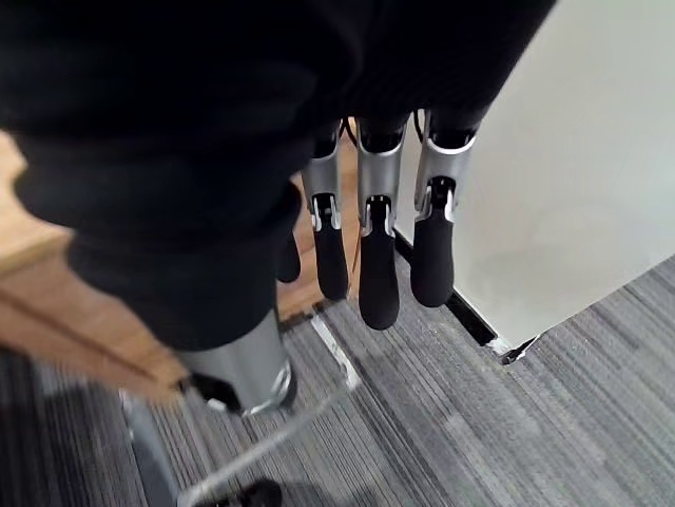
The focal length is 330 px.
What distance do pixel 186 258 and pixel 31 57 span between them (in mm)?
33

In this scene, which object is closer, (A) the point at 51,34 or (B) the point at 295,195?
(A) the point at 51,34

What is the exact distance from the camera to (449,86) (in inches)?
2.88

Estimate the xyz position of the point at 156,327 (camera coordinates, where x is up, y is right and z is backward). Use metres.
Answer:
(-0.012, -0.035, -0.071)

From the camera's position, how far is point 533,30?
0.063 meters

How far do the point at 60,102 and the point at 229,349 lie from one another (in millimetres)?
53

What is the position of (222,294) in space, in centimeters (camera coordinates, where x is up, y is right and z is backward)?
(-0.5, -2.0, -6.7)

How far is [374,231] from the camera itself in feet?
0.427

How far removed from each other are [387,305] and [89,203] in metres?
0.107

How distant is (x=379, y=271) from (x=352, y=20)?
3.66 inches

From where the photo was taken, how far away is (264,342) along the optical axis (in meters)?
0.080

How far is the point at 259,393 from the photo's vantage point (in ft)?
0.288

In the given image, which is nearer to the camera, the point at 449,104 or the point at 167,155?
the point at 167,155

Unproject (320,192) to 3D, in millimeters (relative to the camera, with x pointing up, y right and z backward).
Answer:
(29, -1, -127)

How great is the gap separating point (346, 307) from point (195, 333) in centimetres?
69.5

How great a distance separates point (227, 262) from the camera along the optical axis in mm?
62

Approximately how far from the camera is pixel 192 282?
0.062 meters

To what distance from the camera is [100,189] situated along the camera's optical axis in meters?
0.051

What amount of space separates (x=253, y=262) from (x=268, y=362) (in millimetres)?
32

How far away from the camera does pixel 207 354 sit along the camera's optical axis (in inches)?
2.94

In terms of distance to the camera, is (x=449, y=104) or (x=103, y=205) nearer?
(x=103, y=205)
